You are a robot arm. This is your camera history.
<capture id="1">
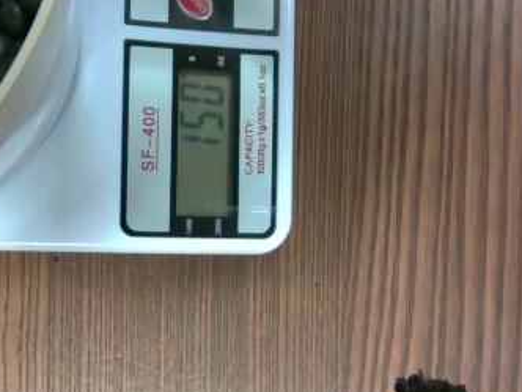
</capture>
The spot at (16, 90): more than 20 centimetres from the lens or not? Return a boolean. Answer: false
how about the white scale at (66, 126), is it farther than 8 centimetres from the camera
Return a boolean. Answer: true
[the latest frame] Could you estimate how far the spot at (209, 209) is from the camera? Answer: about 18.0 centimetres
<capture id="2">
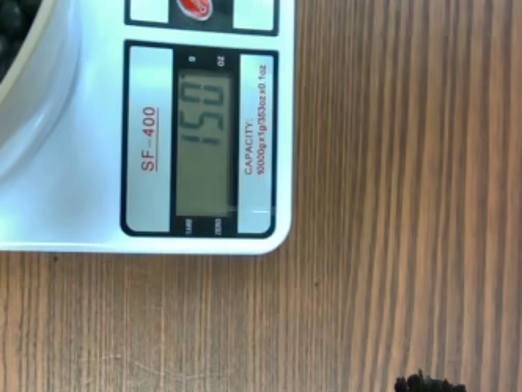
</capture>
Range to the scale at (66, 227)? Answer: about 16.6 centimetres
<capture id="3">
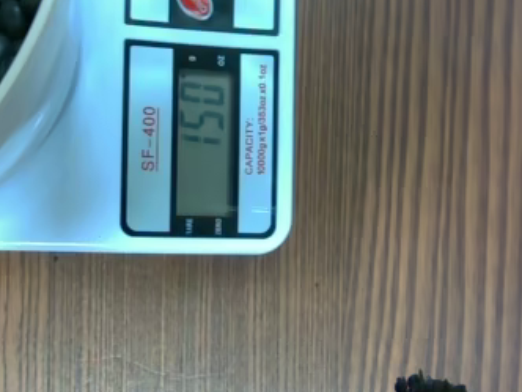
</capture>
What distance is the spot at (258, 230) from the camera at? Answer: about 18.4 centimetres
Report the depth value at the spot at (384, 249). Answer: about 21.2 centimetres
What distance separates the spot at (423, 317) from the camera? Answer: about 21.3 centimetres
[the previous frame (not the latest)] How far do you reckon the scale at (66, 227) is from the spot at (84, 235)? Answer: about 0.6 centimetres
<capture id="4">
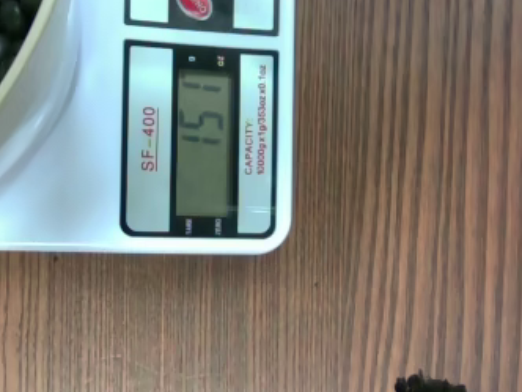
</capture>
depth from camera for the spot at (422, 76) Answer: about 21.8 centimetres
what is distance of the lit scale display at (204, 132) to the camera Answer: about 18.1 centimetres
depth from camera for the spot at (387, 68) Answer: about 21.5 centimetres
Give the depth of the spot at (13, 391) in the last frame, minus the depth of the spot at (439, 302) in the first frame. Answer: -3.4 centimetres
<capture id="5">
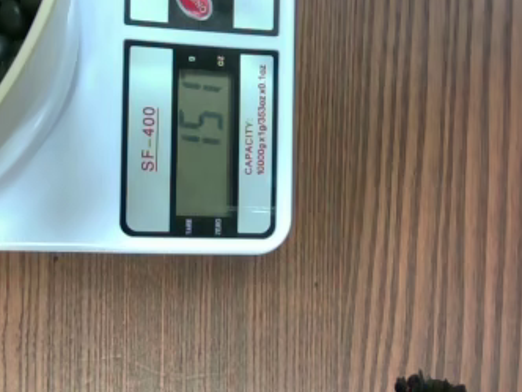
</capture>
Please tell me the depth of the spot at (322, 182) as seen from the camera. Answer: about 20.8 centimetres
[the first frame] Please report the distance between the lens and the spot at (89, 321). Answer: about 18.8 centimetres
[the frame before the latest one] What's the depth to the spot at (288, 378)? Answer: about 20.2 centimetres
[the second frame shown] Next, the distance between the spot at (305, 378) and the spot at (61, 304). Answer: about 10.0 centimetres
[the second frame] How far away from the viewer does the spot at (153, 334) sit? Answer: about 19.2 centimetres
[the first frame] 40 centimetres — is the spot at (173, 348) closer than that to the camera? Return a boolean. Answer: true
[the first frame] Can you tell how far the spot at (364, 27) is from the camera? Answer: about 21.4 centimetres
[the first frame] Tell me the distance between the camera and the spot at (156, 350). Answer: about 19.2 centimetres
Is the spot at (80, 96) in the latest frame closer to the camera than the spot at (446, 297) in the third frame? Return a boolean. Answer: true
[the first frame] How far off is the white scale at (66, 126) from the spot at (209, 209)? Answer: about 5.7 centimetres
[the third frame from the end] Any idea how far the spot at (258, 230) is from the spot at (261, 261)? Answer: about 2.2 centimetres
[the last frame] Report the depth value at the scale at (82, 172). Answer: about 16.7 centimetres
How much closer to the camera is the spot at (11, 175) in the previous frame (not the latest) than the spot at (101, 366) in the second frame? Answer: 2.8 centimetres
